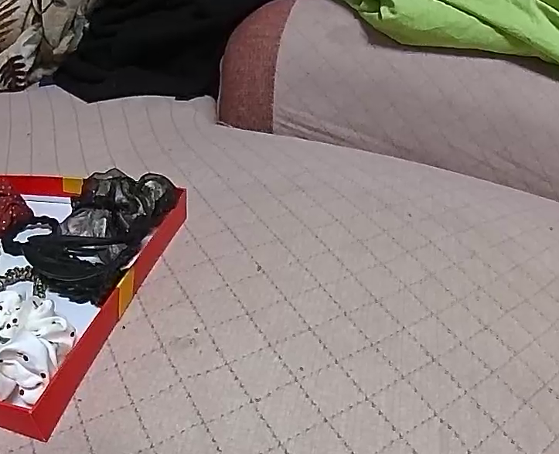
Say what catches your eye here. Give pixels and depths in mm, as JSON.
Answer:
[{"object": "green blanket", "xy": [553, 6], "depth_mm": 575}, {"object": "pink bolster", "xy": [478, 107], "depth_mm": 620}]

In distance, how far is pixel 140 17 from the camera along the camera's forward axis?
2.480 ft

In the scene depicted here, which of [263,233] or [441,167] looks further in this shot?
[441,167]

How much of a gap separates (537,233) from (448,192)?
0.118 metres

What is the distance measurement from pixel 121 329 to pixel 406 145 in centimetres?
49.3

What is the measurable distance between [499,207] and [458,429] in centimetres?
35.3

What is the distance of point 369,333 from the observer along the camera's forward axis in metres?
0.335

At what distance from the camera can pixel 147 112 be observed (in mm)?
699

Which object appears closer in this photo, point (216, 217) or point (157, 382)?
point (157, 382)

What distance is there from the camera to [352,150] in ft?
2.103

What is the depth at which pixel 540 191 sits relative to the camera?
2.071 feet

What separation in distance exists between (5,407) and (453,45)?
66.1 cm

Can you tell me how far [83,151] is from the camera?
0.587 metres

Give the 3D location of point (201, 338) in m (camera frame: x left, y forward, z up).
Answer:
(0.053, 0.315, -0.075)

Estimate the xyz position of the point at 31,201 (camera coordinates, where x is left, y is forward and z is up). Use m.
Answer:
(0.259, 0.459, 0.041)

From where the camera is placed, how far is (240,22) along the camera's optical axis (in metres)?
0.716

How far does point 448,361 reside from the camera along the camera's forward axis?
1.040 feet
